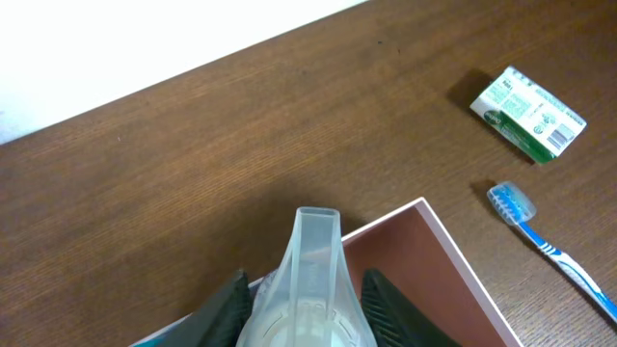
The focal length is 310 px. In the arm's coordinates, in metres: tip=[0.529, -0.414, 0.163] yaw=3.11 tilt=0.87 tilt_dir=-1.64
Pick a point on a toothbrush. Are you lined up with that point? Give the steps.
Toothbrush: at (513, 205)
Spot straight below the gripper: (306, 284)
Error right in the picture ≈ 0.182 m
Error up in the picture ≈ 0.076 m
Picture right, in the arm's axes = (cos(yaw), sin(yaw)) = (cos(3.11), sin(3.11)) = (-1.000, 0.032)
Picture up, in the arm's axes = (-sin(yaw), cos(yaw)) = (-0.032, -1.000)
Move = error right · picture right + error up · picture up = 0.182 · (-1.000, 0.032) + 0.076 · (-0.032, -1.000) = (-0.184, -0.070) m
Goal = tip + move = (0.529, -0.414) + (-0.184, -0.070) = (0.345, -0.484) m
Length of the move = √((-0.184)² + (-0.070)²) = 0.197 m
Lined up (within 0.02 m)? 0.197 ≥ 0.02, so no
